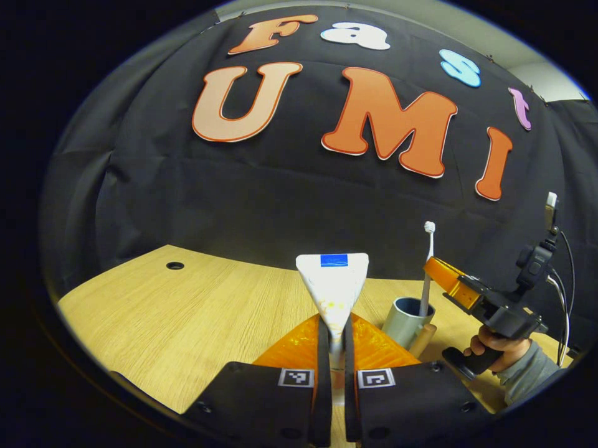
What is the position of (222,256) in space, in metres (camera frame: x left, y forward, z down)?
(0.255, 0.617, 0.118)

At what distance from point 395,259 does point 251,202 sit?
48.5cm

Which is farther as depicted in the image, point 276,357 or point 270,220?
point 270,220

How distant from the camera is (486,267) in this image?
1.534 ft

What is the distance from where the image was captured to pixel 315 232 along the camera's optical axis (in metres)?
0.561

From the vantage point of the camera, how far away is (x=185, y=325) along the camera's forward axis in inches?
11.25

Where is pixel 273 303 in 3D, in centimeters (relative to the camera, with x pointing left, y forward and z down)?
(6.4, 42.3, 20.6)

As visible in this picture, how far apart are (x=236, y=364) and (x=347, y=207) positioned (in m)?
0.511

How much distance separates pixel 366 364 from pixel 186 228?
66.6 centimetres

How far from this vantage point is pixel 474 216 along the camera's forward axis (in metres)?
0.474

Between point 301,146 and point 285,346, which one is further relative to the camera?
point 301,146

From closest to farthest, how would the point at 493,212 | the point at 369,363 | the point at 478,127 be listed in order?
the point at 369,363, the point at 478,127, the point at 493,212

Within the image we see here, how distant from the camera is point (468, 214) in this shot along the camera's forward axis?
1.576 feet

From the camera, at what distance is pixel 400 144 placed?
0.453 m

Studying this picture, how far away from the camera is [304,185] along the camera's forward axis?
517mm

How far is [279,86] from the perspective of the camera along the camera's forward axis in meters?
0.415

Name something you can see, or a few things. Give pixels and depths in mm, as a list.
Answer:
- white toothpaste tube [334,283]: 112 mm
- wooden handle [422,338]: 217 mm
- wooden desk [186,312]: 324 mm
- grey-blue cup [400,318]: 261 mm
- white toothbrush [425,297]: 246 mm

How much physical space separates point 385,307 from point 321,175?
1.413 feet
